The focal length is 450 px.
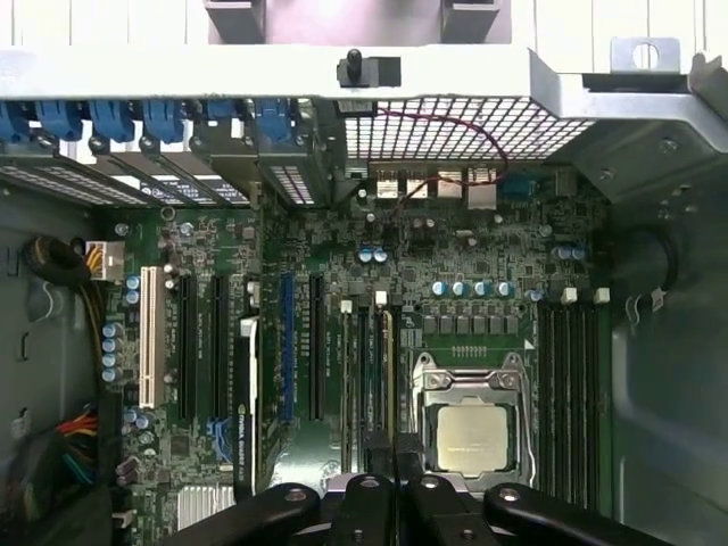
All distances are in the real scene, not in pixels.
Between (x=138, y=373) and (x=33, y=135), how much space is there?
0.159m

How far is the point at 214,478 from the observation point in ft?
0.923

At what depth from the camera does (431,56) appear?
0.452 ft

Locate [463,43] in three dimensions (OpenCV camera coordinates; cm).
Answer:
(6.9, -16.0, 30.4)

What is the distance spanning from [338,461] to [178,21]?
31.6 centimetres

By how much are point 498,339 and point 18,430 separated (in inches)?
10.55

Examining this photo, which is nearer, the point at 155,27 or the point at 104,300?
the point at 104,300

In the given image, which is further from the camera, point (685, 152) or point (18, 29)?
point (18, 29)

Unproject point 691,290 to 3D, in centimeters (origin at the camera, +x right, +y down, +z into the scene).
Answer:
(16.1, 0.5, 21.8)

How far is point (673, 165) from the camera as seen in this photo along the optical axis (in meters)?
0.185

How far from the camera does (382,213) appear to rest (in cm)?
28.7

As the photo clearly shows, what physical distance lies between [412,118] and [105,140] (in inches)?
4.93

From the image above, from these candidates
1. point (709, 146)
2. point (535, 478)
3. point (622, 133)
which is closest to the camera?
point (709, 146)

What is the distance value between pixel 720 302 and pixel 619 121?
0.344ft

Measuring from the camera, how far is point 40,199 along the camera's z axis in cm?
23.5

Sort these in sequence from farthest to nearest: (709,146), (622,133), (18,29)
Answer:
(18,29) > (622,133) > (709,146)

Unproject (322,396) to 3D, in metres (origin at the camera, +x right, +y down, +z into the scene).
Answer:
(-0.025, 0.073, 0.281)

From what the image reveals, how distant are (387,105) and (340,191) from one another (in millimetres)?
114

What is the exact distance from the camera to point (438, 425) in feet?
0.908

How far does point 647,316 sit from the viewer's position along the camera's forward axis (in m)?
0.254

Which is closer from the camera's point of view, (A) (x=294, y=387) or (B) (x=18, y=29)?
(A) (x=294, y=387)

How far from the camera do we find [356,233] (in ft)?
0.944

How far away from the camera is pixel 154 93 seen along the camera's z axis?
136 millimetres
